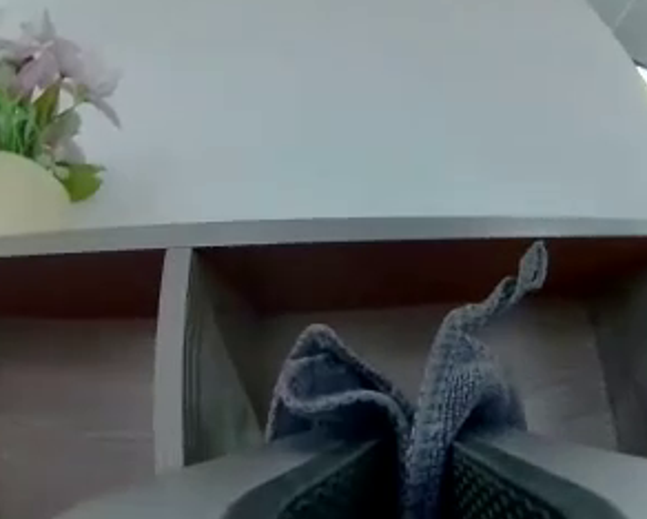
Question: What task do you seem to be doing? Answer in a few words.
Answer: Moving a cloth at a shelf

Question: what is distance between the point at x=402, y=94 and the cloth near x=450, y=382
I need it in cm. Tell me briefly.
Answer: approx 34.1 centimeters

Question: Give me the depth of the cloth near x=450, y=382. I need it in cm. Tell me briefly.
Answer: 8.9 centimeters.

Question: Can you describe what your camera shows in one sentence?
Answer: My gripper is holding a grey knitted cloth in front of an open shelf compartment, with a white surface above it and a pot of pale pink flowers on the left.

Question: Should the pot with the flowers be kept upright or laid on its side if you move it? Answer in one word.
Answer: Upright

